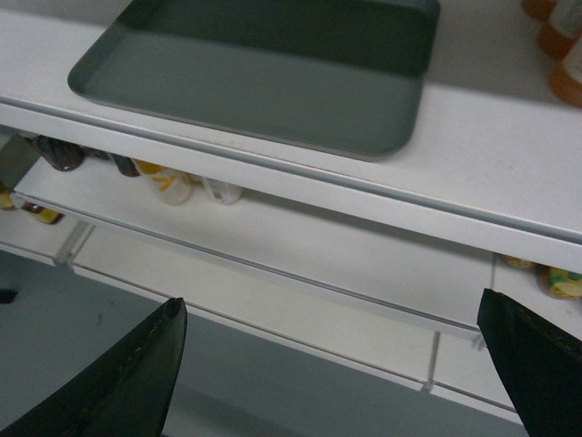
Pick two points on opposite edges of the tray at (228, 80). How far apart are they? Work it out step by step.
Real size ~ 36.3 cm
Opposite edges: (68, 80), (423, 80)
Size in the image = 423 - 68 = 355 px
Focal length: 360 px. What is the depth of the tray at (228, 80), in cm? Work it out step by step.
Depth = focal length * real size / size in the image = 360 * 36.3 / 355 = 36.8 cm
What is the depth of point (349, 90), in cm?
35.0
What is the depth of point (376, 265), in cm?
56.0
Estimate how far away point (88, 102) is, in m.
0.381
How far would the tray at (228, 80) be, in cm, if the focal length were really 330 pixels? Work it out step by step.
Depth = focal length * real size / size in the image = 330 * 36.3 / 355 = 33.7 cm
